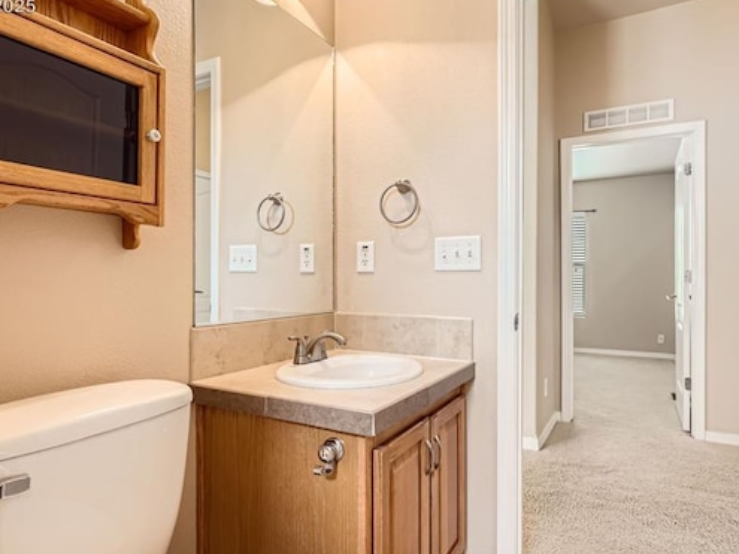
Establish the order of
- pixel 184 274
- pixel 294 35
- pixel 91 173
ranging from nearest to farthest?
pixel 91 173 → pixel 184 274 → pixel 294 35

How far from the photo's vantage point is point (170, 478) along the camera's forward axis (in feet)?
3.55

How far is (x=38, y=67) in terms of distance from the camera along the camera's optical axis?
0.95m

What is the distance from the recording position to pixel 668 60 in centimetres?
365

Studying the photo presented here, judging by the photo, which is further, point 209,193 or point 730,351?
point 730,351

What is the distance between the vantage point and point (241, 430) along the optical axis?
53.0 inches

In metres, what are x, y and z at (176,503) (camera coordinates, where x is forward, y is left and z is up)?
(1.10, 0.42, -0.50)

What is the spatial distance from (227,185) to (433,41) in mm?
931

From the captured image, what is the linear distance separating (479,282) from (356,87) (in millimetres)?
925

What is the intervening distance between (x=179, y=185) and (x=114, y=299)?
1.21 feet

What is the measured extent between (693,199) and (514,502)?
2.72 meters

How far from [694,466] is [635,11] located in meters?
2.94

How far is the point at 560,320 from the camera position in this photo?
3927mm

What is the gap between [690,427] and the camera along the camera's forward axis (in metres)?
3.64

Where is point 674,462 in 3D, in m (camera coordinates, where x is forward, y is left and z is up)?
(3.16, -1.76, -1.08)

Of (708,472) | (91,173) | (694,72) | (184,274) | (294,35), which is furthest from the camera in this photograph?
(694,72)

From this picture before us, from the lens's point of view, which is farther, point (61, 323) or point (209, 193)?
point (209, 193)

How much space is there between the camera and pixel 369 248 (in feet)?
6.68

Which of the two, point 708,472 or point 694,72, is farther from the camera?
point 694,72

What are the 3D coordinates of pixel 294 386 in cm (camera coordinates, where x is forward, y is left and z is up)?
(139, 20, -29)

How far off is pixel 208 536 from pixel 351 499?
1.61 feet

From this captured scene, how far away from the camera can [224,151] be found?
1633 millimetres

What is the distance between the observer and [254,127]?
180cm
